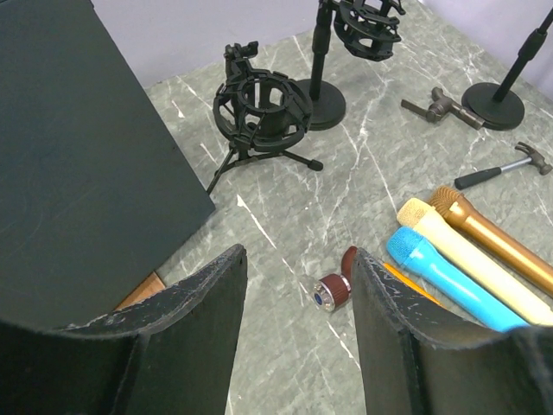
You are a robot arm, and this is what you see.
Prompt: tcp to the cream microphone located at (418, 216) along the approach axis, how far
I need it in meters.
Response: 0.216 m.

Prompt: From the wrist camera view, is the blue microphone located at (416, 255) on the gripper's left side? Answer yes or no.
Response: No.

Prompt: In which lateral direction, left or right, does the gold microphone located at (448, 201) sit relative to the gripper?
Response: Right.

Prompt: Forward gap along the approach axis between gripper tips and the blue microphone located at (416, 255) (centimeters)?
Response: 16.4 cm.

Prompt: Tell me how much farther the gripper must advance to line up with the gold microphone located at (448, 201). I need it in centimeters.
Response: 24.3 cm.

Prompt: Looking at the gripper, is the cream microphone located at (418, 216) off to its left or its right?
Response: Right.

